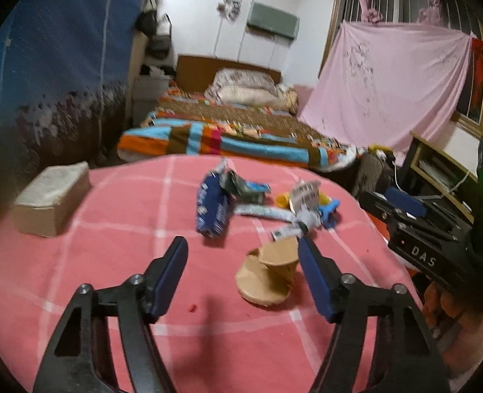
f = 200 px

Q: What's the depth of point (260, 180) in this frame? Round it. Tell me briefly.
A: Somewhere near 0.31 metres.
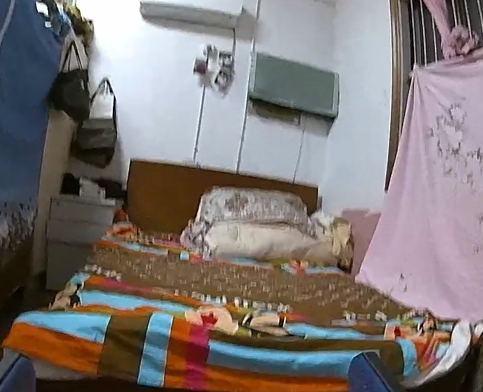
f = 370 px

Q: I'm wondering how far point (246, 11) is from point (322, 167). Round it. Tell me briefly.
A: About 1.42 metres, straight-line.
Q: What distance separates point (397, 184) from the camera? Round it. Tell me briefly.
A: Its depth is about 1.86 metres.
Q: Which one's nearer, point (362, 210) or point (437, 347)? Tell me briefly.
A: Pretty sure it's point (437, 347).
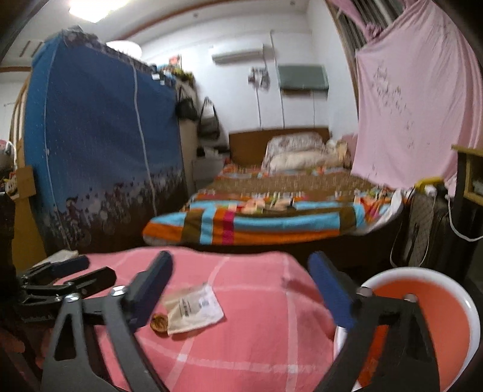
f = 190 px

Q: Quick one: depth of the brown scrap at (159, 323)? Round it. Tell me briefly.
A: Depth: 0.16 metres.
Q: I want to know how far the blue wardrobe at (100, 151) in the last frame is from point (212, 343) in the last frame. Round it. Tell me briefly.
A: Straight line: 1.11 metres.
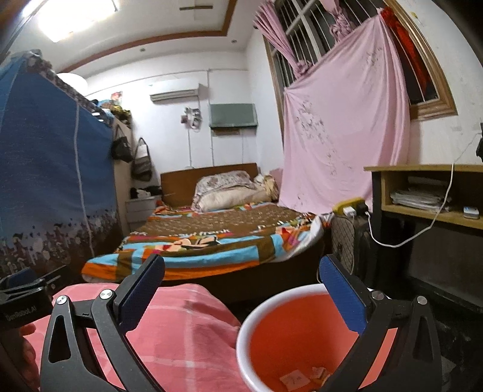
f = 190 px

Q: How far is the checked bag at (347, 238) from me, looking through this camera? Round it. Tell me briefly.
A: It's about 0.68 metres away.
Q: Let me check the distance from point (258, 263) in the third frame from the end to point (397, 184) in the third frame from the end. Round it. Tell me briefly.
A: Close to 0.88 metres.
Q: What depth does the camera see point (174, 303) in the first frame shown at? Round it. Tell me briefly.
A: Approximately 0.12 metres.
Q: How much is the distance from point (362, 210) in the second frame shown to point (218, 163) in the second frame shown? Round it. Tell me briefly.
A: Just about 1.09 metres.
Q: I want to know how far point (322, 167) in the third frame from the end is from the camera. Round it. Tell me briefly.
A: I'd estimate 2.88 metres.
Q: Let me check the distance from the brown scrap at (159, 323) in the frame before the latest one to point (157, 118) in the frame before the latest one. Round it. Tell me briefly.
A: It comes to 1.65 metres.
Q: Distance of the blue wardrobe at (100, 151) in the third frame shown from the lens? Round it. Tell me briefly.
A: The depth is 0.81 metres.
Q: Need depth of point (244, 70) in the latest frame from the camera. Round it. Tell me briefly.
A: Close to 2.64 metres.
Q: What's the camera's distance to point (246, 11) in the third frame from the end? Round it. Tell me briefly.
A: Depth: 2.78 metres.
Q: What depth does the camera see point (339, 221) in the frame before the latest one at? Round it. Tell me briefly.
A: I'd say 0.61 metres.
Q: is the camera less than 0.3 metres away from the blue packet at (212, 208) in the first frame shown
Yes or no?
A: Yes
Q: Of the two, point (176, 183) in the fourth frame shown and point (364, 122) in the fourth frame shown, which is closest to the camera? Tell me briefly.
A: That's point (364, 122) in the fourth frame shown.
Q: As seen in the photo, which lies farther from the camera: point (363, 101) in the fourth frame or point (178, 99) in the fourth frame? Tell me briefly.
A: Point (178, 99) in the fourth frame.
